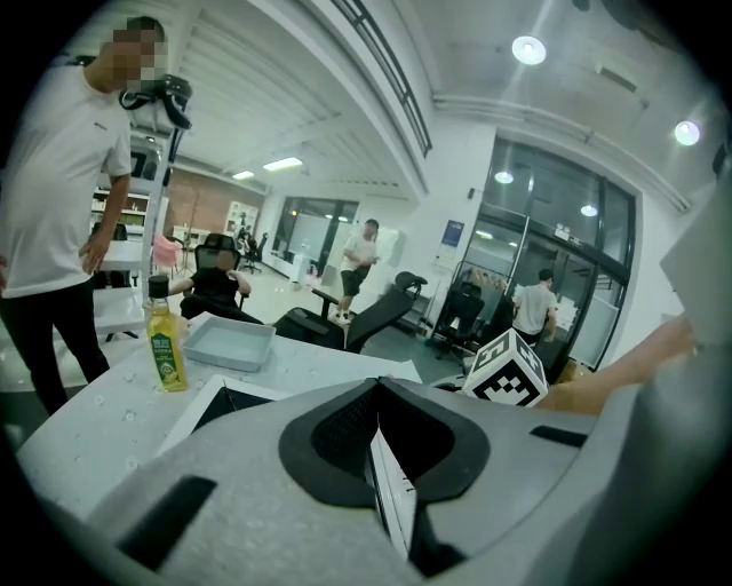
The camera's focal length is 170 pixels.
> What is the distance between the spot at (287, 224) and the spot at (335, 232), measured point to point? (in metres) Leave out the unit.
1.930
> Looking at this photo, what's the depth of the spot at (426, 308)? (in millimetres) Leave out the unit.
2930
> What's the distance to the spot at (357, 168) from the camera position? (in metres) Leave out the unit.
2.925
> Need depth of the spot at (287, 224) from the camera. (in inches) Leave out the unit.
194.4
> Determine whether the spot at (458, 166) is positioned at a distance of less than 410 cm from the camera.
yes
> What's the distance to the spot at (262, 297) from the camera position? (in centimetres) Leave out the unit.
292.3
